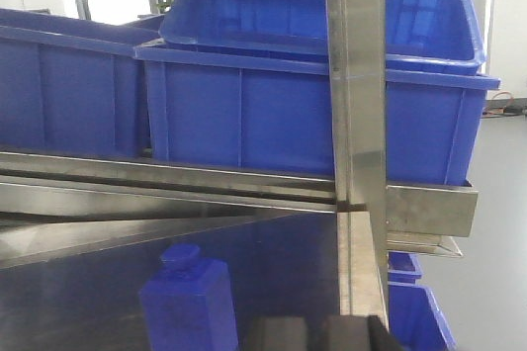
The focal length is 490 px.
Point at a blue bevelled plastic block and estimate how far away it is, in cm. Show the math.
Pixel: (188, 300)
Opposite edges: (146, 320), (232, 308)
Apparent size = sqrt((232 - 146)^2 + (320 - 308)^2) = 87 px
Actual size ≈ 5.5 cm
Depth = focal length * actual size / apparent size = 490 * 5.5 / 87 = 31.0 cm
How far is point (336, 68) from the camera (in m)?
0.554
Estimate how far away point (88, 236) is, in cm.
57.4
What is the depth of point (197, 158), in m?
0.675
